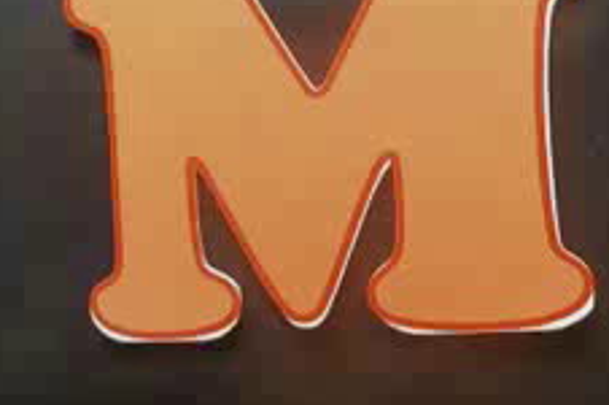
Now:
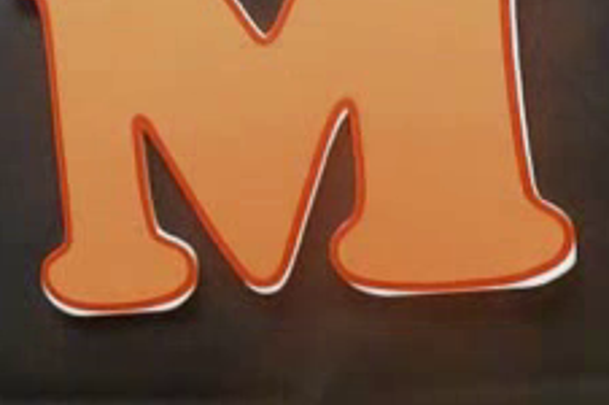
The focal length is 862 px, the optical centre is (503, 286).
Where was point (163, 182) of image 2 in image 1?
[212, 220]
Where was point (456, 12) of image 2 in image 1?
[492, 73]
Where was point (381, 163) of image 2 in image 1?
[418, 211]
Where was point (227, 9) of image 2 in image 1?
[280, 61]
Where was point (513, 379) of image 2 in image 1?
out of view
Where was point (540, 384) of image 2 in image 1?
out of view
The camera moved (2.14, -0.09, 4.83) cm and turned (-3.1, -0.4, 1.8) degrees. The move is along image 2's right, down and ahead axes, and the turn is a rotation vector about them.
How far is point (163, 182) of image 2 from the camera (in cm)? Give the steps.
In image 1: (212, 220)
Lens distortion: too large to triangulate
Depth ≈ 56.6 cm
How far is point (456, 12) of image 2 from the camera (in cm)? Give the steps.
In image 1: (492, 73)
Lens distortion: too large to triangulate
Depth ≈ 53.2 cm
